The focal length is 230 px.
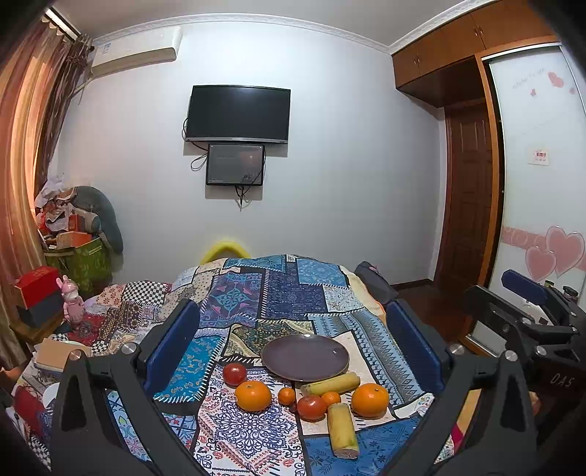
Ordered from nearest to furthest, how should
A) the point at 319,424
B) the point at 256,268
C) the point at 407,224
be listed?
the point at 319,424 → the point at 256,268 → the point at 407,224

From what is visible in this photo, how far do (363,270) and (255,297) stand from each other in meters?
1.34

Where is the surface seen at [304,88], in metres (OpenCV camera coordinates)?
(0.083, -1.170, 1.500)

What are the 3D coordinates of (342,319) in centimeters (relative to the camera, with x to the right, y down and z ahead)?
(14.6, 25.1, 63.9)

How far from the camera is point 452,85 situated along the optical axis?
126.6cm

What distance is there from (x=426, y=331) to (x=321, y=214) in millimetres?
1684

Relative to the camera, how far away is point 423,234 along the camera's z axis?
6.864ft

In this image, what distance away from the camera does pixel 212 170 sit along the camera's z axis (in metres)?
1.40

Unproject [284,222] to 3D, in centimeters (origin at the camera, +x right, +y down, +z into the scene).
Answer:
(-7.5, -10.2, 168.3)

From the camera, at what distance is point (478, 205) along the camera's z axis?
1573mm

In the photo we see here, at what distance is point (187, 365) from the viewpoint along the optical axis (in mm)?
390

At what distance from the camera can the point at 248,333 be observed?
1.776ft

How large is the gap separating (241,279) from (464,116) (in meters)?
2.48

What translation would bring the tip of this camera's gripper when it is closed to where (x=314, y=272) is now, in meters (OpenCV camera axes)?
(0.080, 0.108, 0.760)

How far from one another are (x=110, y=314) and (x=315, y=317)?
2.999 feet

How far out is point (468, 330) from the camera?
3.541ft

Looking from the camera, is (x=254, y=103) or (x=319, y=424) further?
(x=254, y=103)

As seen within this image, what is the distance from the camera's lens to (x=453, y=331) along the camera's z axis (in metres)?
1.36

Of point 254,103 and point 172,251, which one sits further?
point 172,251

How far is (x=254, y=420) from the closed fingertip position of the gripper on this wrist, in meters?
0.30

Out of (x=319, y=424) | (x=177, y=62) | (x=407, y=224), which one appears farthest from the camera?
(x=407, y=224)

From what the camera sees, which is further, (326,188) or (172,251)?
(326,188)

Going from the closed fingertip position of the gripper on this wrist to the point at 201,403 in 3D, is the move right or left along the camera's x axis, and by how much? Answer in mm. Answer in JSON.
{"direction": "left", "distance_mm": 158}

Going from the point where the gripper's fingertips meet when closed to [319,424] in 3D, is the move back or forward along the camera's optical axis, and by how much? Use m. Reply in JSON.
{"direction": "forward", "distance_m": 0.136}

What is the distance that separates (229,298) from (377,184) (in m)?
1.60

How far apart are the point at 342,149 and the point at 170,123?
1351 millimetres

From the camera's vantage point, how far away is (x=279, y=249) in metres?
1.72
